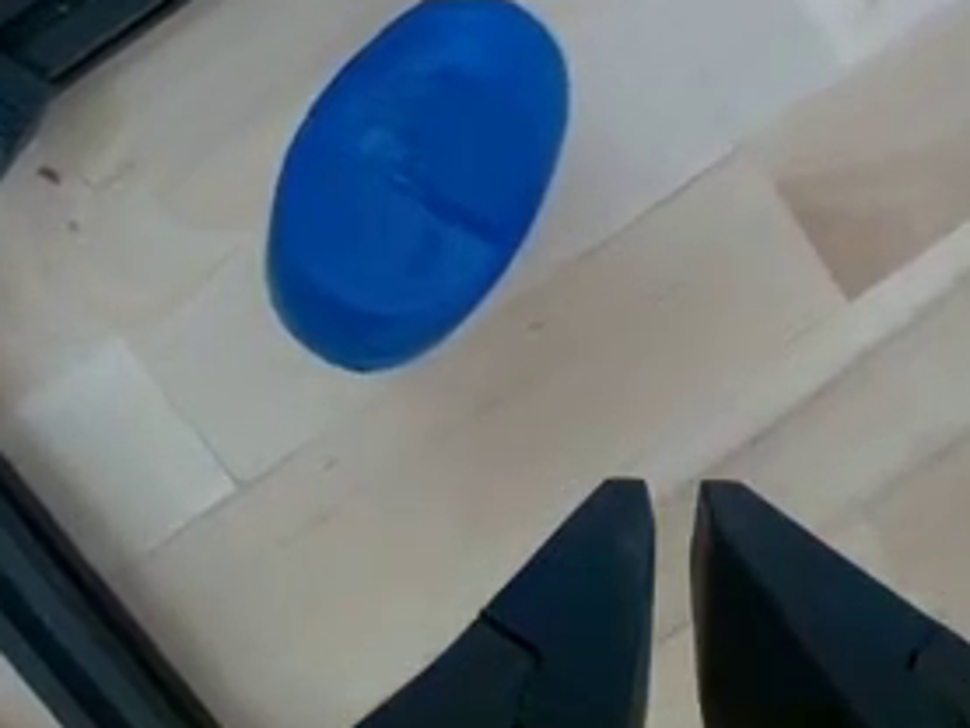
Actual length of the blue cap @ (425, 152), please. roughly 6.8 cm
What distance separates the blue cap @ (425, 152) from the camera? roughly 17.7 cm
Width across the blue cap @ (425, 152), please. roughly 3.9 cm
